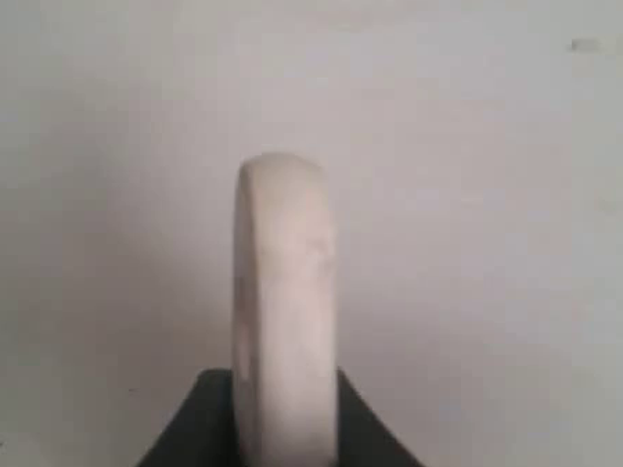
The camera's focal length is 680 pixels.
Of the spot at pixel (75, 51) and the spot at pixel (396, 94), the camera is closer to the spot at pixel (396, 94).
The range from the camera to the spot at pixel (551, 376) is 14.2 centimetres.
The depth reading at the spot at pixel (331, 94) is 16.8 centimetres.
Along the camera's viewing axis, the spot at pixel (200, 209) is 17.9 centimetres out.
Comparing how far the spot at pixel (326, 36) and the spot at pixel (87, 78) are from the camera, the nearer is the spot at pixel (326, 36).
